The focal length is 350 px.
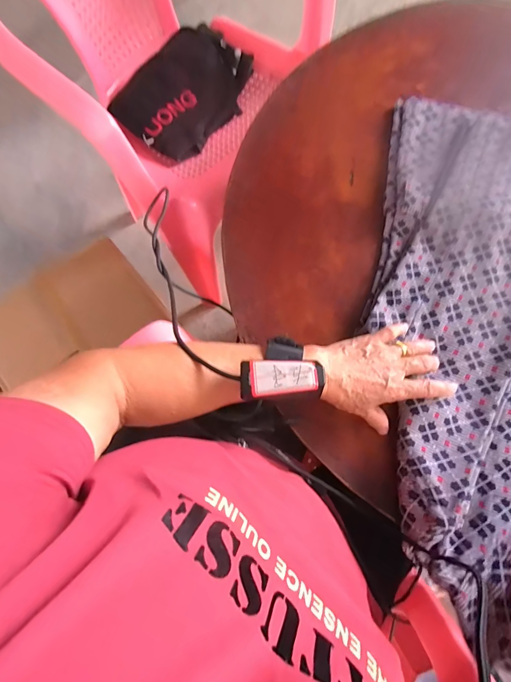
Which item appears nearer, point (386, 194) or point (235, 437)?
point (235, 437)

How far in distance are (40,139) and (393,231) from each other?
1182mm

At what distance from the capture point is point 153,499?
0.194 m

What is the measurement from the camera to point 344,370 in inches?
13.91

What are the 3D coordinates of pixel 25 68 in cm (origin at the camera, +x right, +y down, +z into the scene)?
(-31.8, -37.6, 48.2)

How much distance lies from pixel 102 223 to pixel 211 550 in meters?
1.092

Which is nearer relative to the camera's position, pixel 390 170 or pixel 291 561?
pixel 291 561

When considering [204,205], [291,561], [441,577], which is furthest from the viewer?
[204,205]

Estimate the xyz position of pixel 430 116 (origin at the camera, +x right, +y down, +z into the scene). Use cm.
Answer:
(24.2, -31.1, 48.3)

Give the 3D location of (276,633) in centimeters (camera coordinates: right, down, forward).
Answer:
(1.1, 15.4, 18.4)

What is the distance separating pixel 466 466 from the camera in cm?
36.4

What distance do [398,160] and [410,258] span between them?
14.4 cm

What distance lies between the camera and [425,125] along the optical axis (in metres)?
0.480

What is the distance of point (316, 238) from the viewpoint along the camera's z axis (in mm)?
463

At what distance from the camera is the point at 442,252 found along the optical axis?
43.3 centimetres

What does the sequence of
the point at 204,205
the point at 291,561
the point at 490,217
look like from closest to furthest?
the point at 291,561
the point at 490,217
the point at 204,205

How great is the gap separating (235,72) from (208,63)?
0.182 feet

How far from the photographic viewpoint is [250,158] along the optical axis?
484mm

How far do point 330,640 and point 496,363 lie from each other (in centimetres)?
34.5

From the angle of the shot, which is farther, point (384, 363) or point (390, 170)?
point (390, 170)

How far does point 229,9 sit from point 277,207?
1147 millimetres

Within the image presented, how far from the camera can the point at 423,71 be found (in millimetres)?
513

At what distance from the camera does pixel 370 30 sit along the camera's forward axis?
52.9 cm
